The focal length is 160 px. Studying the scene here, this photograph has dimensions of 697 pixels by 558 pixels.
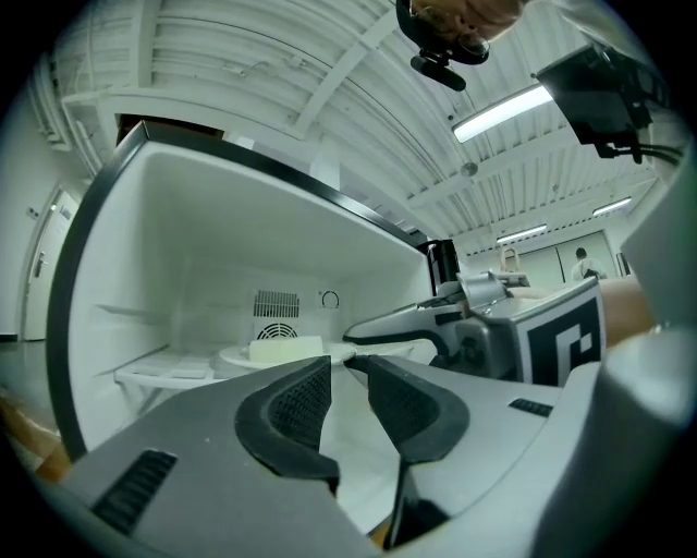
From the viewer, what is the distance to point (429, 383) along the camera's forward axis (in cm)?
6.6

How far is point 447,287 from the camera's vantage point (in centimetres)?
15.9

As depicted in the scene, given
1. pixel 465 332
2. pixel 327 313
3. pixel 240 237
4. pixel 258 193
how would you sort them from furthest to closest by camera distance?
pixel 327 313, pixel 240 237, pixel 258 193, pixel 465 332

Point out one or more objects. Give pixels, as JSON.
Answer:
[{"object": "plate", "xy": [231, 356]}, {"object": "white shelf", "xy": [161, 368]}, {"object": "pale block", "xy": [286, 350]}]

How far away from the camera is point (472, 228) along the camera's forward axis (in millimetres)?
3797

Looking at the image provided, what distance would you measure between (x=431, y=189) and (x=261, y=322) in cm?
337.0

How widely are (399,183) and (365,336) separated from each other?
3.186m

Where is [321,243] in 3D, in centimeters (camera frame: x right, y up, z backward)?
(-4.2, 5.5, -24.7)

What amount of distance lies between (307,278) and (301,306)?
2.50 inches

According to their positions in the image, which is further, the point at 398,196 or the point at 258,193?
the point at 398,196

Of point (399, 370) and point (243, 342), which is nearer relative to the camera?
point (399, 370)

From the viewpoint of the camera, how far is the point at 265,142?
1.453 metres

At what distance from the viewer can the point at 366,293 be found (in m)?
0.368

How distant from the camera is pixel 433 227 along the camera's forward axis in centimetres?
354.3

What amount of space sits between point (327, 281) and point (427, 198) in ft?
10.334

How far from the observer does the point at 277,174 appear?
0.142 m

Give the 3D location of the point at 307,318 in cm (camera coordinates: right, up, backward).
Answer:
(-8.8, -8.4, -33.9)

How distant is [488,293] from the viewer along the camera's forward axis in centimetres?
12.1
